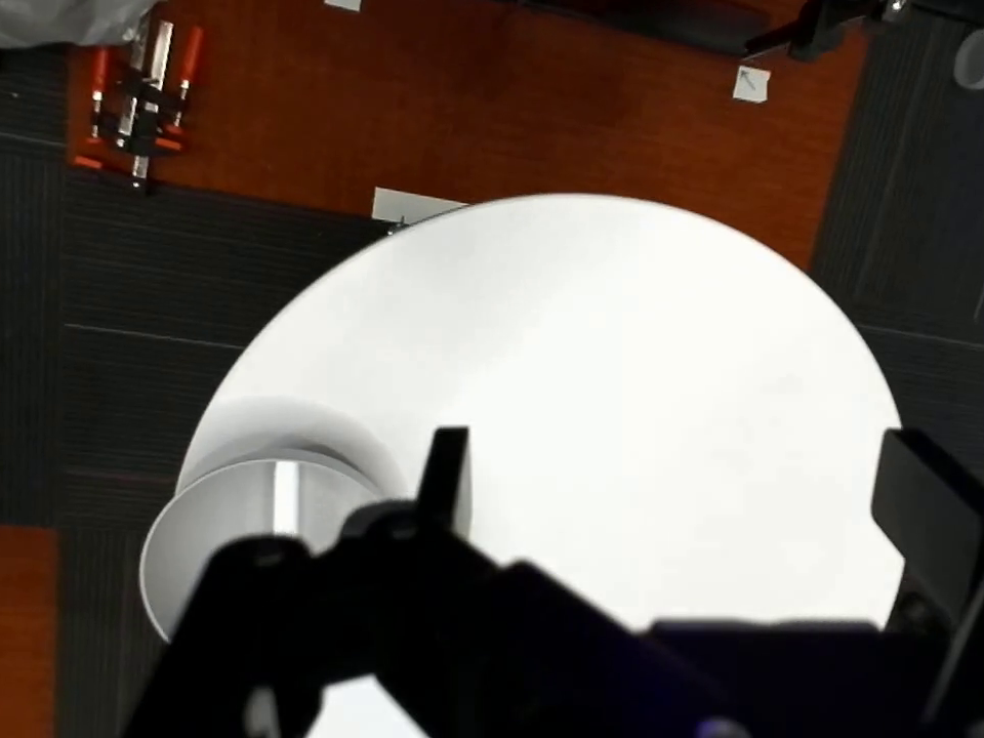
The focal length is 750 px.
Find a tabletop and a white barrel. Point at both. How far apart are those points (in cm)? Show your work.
Tabletop: at (647, 358), depth: about 57.1 cm
White barrel: at (287, 497), depth: about 55.1 cm
Offset in the image plane: about 28.6 cm
Depth offset = 57.1 - 55.1 = 2.0 cm
Total distance = sqrt(offset in the image plane^2 + depth offset^2) = sqrt(28.6^2 + 2.0^2) = 28.7 cm
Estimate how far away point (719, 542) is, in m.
0.632
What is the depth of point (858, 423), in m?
0.619
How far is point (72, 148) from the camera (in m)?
1.097
